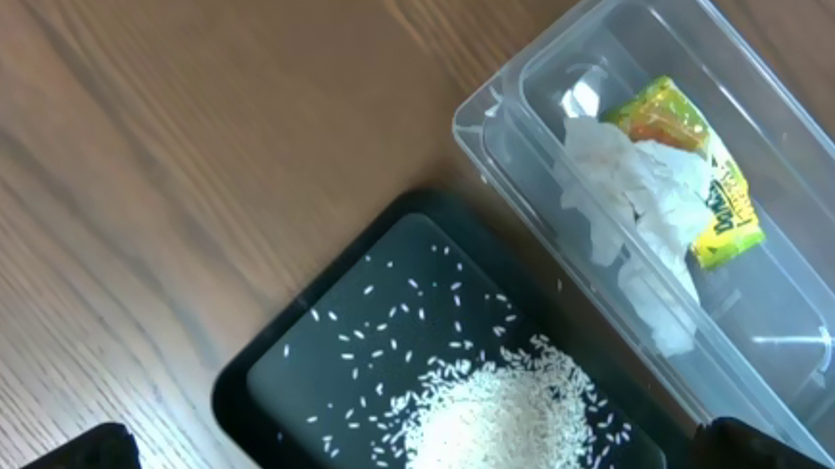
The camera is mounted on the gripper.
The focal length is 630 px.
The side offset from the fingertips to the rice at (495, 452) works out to 2.1 inches to the right.
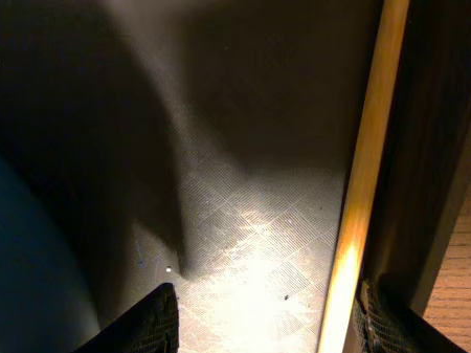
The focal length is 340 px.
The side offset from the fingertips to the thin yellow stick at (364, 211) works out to 1.1 inches to the right.
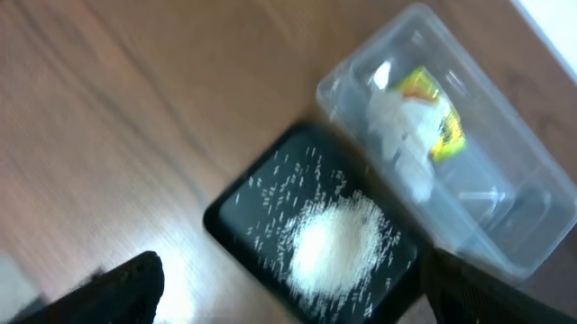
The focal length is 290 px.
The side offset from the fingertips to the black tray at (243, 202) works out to 2.4 inches to the left.
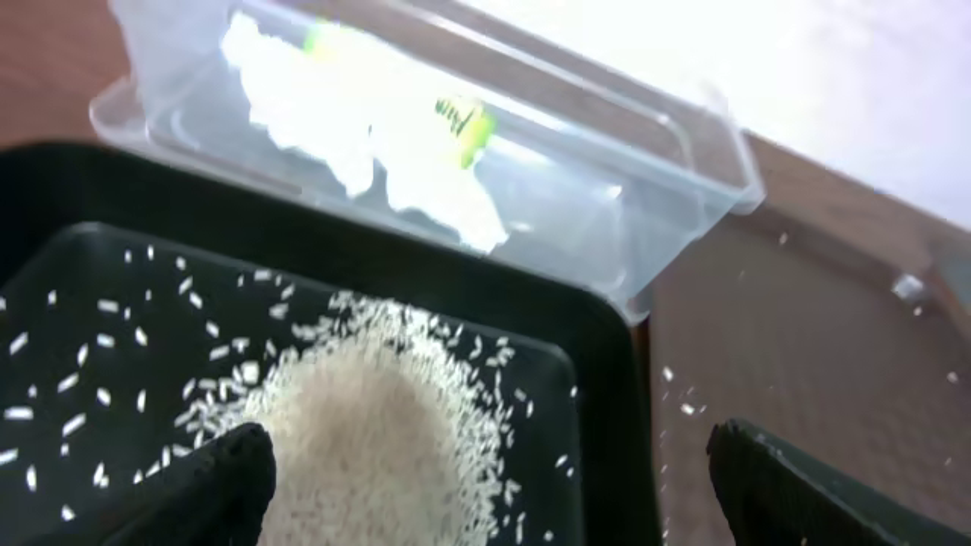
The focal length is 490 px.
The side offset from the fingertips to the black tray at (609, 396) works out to 2.3 inches to the right.
